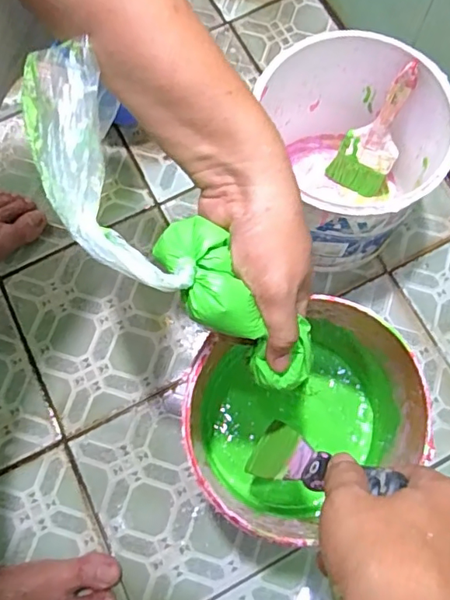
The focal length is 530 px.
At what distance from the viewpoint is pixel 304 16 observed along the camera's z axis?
71.0 cm

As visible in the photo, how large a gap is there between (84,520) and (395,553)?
0.43 metres

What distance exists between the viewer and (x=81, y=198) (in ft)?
0.98

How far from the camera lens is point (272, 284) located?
312mm

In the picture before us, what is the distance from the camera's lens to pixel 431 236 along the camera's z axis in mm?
631

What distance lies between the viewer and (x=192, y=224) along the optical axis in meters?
0.33

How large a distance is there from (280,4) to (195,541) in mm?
693

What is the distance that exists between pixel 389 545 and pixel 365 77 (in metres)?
0.48

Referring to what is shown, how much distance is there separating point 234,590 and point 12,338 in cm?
35.7

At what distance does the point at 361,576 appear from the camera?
0.20m

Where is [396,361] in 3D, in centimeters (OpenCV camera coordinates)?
(13.9, 5.0, 42.9)

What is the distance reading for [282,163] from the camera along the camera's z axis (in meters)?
0.31

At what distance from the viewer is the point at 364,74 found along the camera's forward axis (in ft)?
1.77

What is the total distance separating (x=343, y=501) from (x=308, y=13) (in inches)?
26.80

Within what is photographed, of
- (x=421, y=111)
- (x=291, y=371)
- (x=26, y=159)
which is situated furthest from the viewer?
(x=26, y=159)

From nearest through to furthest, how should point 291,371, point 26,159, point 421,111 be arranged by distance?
point 291,371 < point 421,111 < point 26,159

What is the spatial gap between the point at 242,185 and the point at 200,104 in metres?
0.05

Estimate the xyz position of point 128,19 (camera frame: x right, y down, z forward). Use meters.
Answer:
(-0.050, -0.147, 0.270)

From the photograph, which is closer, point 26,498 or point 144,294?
point 26,498

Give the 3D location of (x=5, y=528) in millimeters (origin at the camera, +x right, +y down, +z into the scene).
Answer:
(-224, 233, 557)

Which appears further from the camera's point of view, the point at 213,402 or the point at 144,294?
the point at 144,294

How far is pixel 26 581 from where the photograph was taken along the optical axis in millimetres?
513

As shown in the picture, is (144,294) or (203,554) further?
(144,294)
